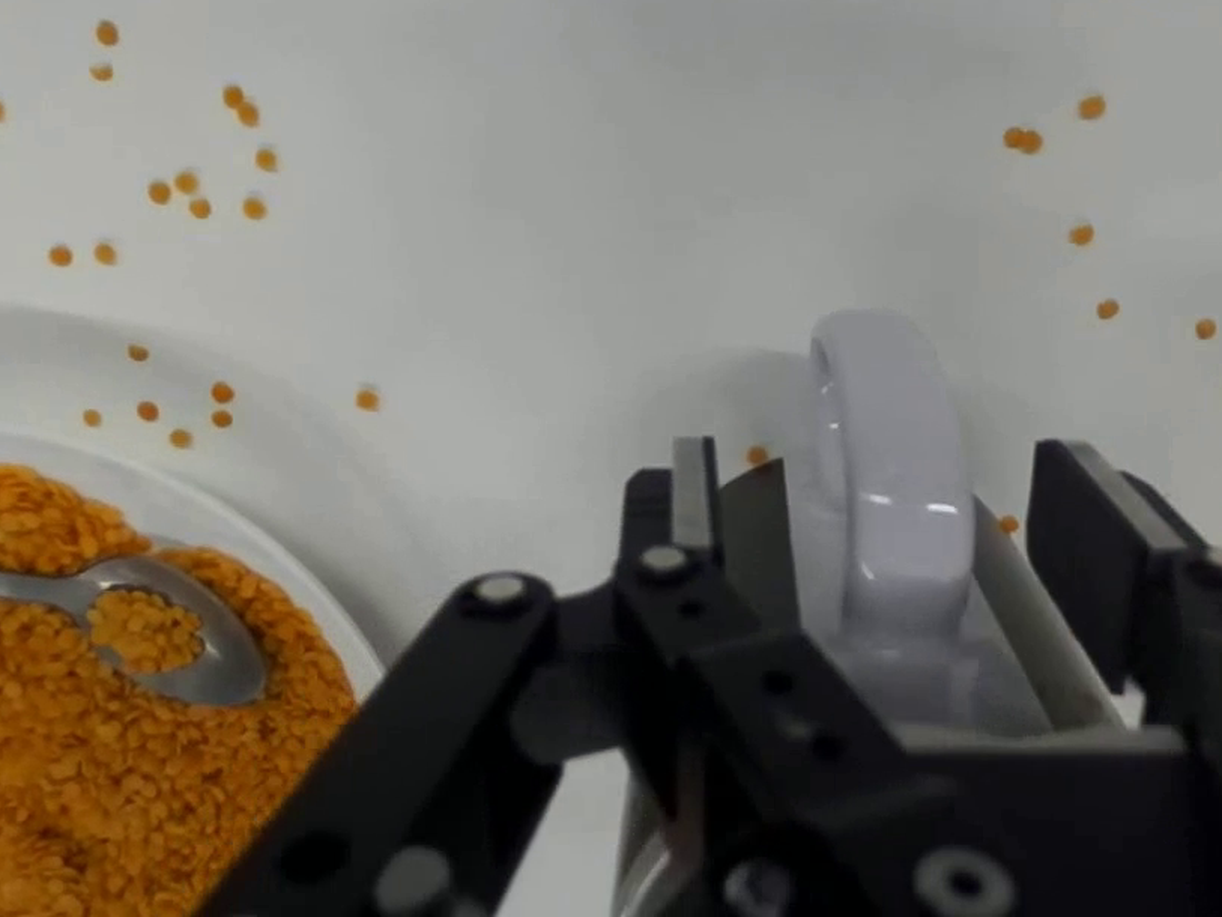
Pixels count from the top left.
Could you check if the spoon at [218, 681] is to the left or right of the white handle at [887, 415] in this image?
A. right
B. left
B

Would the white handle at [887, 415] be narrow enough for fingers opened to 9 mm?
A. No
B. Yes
A

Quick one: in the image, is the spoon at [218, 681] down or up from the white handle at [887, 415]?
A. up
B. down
B

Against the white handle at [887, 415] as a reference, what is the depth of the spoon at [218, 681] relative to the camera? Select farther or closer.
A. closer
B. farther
B

